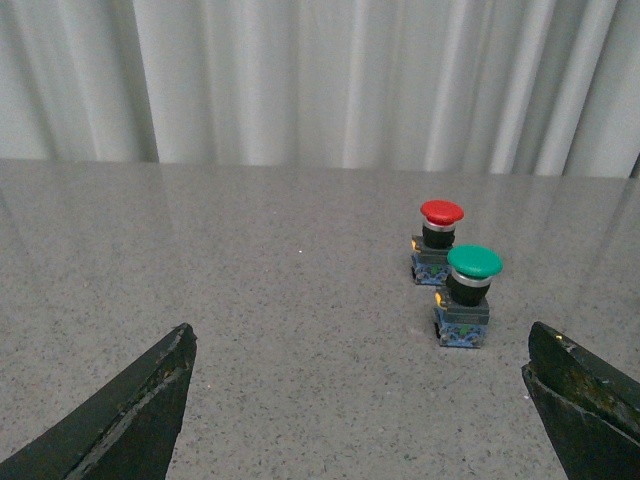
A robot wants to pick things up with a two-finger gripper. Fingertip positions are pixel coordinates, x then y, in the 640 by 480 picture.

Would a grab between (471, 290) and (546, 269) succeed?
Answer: No

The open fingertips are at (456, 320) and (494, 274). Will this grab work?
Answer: Yes

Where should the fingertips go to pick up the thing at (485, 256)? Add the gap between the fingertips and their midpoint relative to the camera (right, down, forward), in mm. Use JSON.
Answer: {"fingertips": [[426, 281], [509, 302]], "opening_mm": 58, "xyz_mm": [106, 33, 286]}

